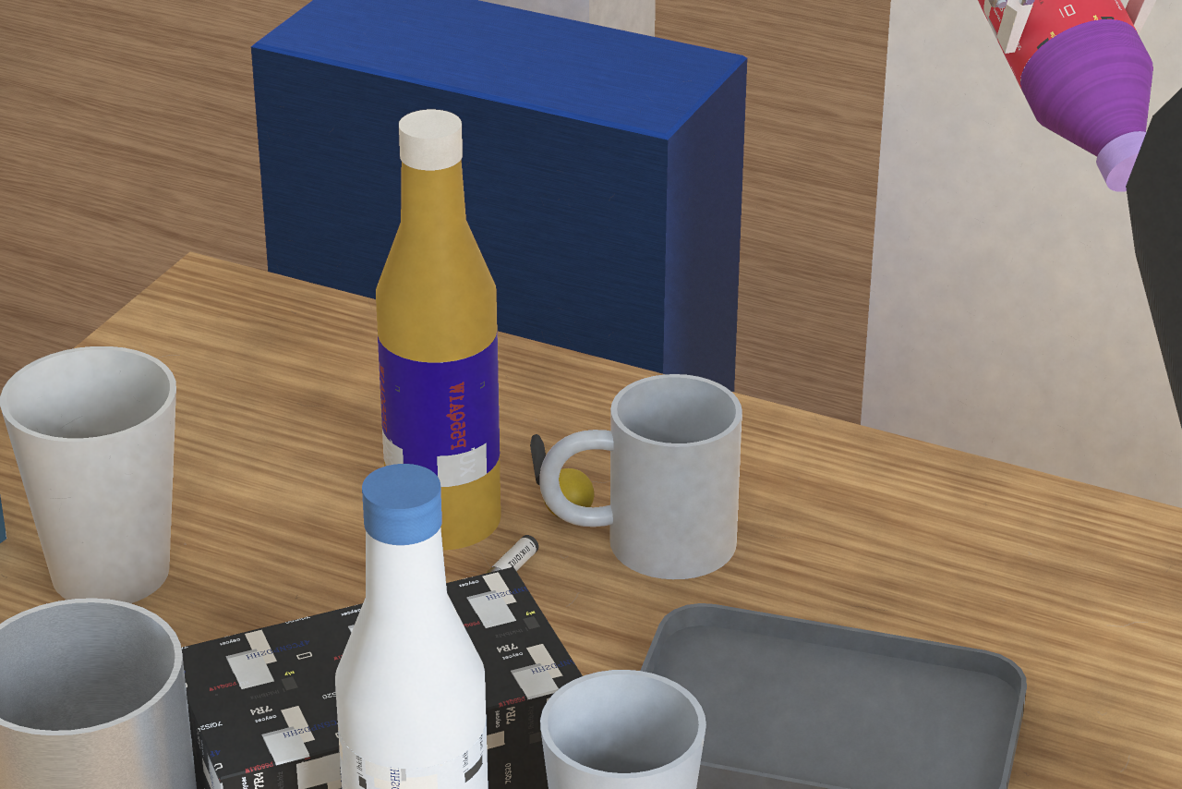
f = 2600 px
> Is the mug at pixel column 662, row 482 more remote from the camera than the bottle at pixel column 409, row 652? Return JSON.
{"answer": true}
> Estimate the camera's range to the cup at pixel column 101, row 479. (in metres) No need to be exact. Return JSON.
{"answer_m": 1.2}
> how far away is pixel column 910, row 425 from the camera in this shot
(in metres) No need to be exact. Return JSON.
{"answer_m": 2.8}
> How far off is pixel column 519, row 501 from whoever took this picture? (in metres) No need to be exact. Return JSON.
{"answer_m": 1.4}
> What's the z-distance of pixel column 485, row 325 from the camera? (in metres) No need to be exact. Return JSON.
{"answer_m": 1.3}
